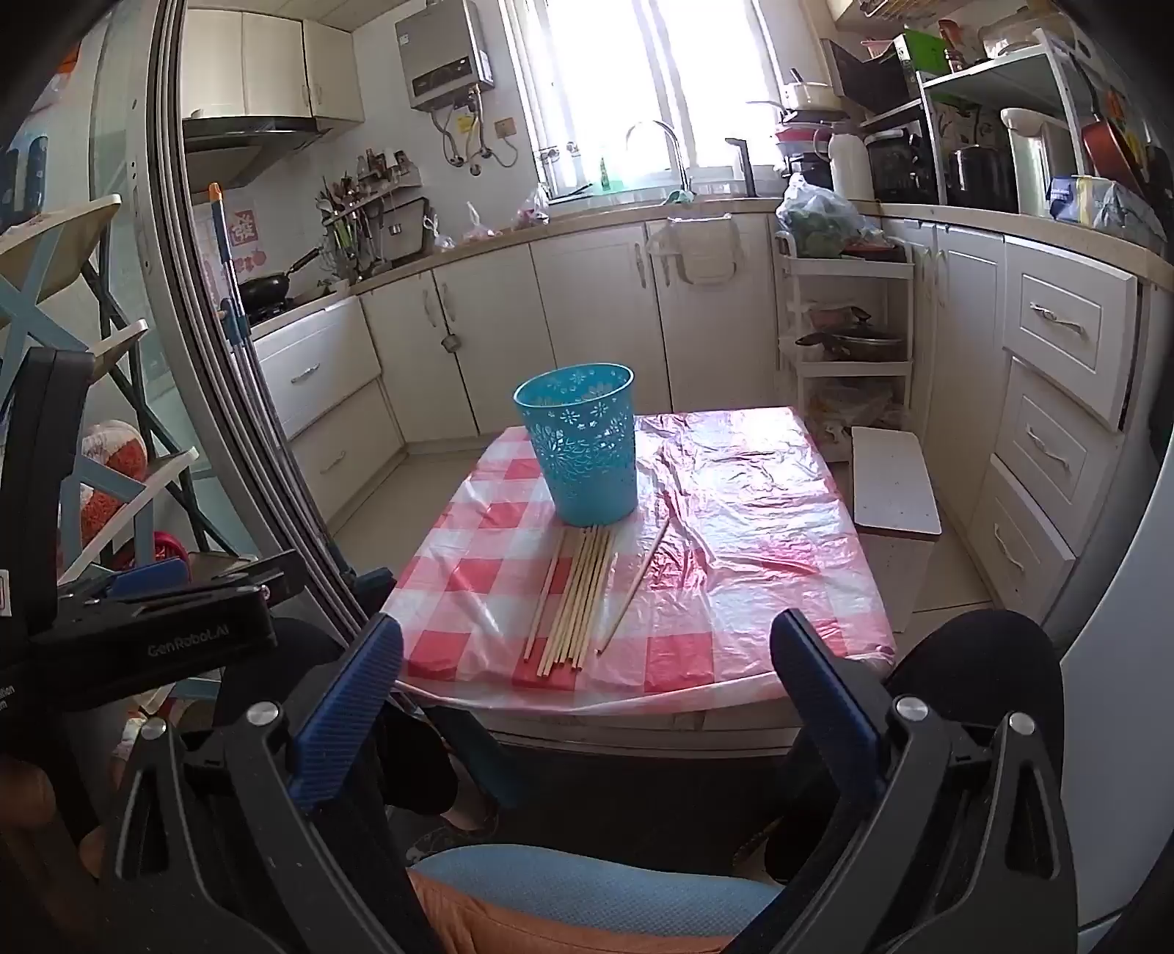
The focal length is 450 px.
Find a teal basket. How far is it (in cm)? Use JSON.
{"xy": [577, 412], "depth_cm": 43.5}
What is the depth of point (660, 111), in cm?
136.0
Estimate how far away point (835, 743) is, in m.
0.072
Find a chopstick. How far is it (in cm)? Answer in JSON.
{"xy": [650, 555], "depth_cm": 45.6}
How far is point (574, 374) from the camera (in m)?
0.541
